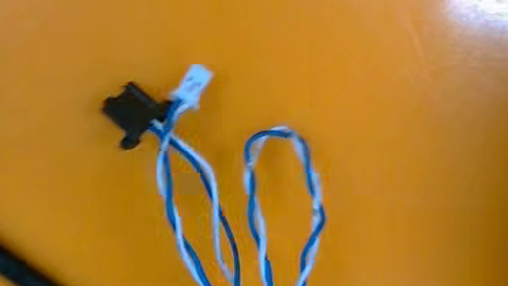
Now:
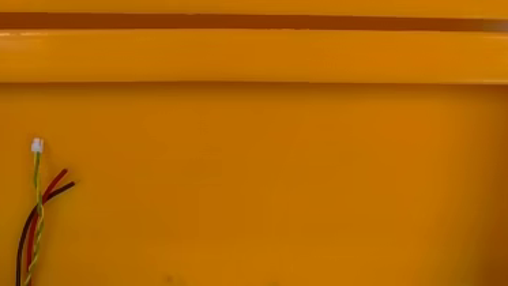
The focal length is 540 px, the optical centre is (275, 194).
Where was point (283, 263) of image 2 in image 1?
out of view
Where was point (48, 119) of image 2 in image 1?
out of view
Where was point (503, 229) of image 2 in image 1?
out of view
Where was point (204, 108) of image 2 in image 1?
out of view
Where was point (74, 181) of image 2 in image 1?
out of view
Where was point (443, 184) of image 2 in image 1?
out of view
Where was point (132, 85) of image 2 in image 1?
out of view
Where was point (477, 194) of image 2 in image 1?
out of view
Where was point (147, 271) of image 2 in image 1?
out of view
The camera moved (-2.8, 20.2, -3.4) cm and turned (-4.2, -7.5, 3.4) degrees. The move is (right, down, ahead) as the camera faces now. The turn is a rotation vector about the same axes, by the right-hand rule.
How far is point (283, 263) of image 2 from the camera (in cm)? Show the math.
Match in image 1: out of view, so can't triangulate
Depth ≈ 24.9 cm
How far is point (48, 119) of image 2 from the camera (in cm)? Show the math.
Match in image 1: out of view, so can't triangulate
Depth ≈ 22.3 cm
